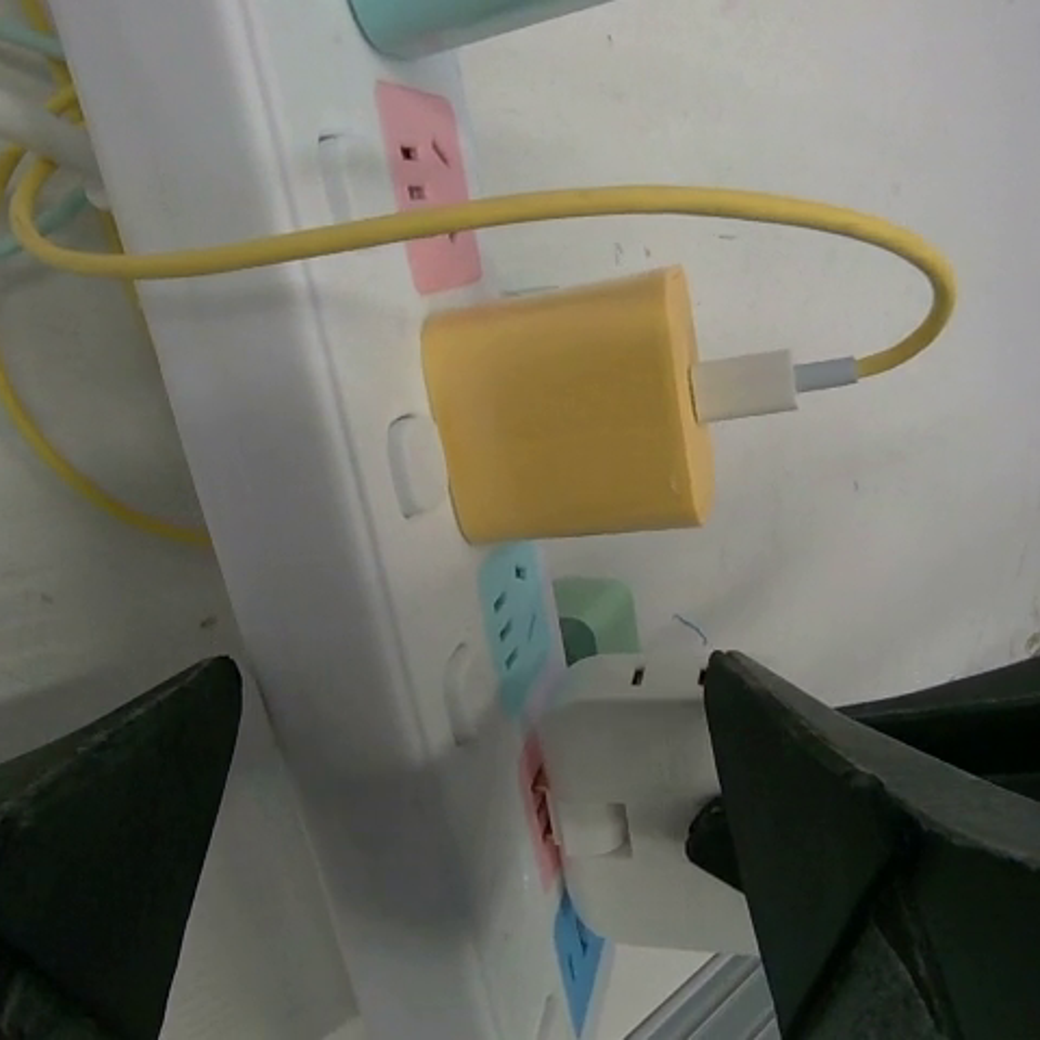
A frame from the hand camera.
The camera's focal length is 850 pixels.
Question: To put a marker next to the teal plug @ (427, 37) on the side nearest the long white plastic power strip, should it go on the right or left of the teal plug @ (427, 37) in the photo?
Answer: left

Question: If one person said the yellow plug @ (562, 401) is left of the long white plastic power strip and another said the long white plastic power strip is left of the yellow plug @ (562, 401), which claim would be wrong, the first claim or the second claim?
Answer: the first claim

